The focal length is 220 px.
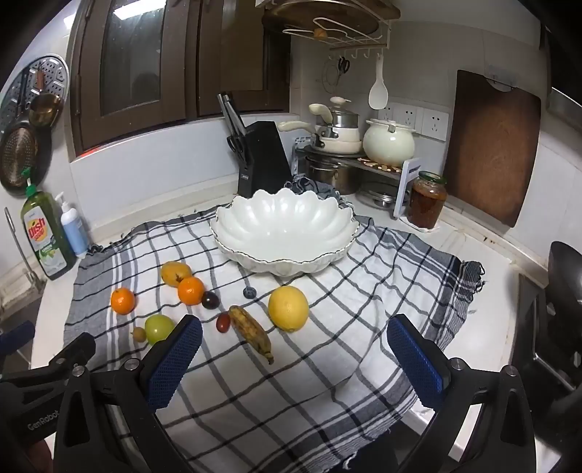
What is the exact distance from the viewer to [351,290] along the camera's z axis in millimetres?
360

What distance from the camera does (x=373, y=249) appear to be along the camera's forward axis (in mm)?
456

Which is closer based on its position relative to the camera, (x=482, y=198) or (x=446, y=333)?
(x=446, y=333)

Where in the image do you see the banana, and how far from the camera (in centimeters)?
(251, 333), 26.1 centimeters

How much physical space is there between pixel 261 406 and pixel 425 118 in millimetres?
791

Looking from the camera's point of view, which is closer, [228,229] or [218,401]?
[218,401]

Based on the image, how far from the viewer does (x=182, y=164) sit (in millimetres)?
564

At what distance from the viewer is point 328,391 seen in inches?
9.01

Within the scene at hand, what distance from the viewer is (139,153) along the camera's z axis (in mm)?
463

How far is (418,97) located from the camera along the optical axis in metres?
0.496

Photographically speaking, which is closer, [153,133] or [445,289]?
[445,289]

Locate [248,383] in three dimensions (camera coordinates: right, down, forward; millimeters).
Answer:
(-54, 158, 229)

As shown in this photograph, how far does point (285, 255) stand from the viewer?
43.1 cm

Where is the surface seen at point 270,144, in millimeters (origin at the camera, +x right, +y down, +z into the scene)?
(-67, -301, 586)

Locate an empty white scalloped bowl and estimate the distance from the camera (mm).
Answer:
(284, 233), 495 mm

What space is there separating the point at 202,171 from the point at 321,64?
0.584 metres

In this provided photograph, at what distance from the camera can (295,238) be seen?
48.3cm

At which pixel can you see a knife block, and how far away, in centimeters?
(260, 160), 59.3 centimeters

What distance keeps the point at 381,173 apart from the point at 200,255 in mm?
484

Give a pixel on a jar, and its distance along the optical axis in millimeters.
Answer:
(426,200), 497 millimeters

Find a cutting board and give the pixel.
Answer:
(491,149)

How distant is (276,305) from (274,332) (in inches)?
1.74
